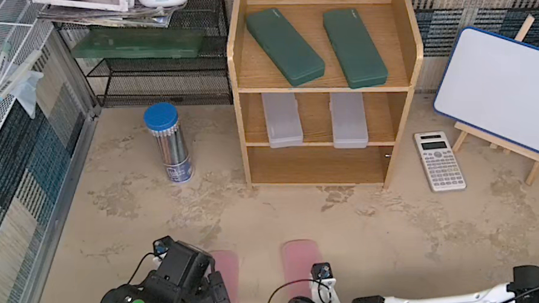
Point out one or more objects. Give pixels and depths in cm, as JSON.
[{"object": "white pencil case", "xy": [283, 121], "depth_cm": 93.3}, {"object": "white calculator", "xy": [440, 163], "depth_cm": 107.6}, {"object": "wooden three-tier shelf", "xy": [316, 63], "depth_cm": 81.8}]
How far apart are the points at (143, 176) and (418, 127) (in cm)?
70.0
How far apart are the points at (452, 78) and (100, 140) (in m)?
0.867
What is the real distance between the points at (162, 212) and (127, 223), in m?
0.077
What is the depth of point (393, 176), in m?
1.039
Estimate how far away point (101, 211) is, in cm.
102.3
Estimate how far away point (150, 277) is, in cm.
62.4
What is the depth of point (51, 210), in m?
1.081
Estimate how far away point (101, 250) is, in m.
0.960
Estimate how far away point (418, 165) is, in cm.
109.4
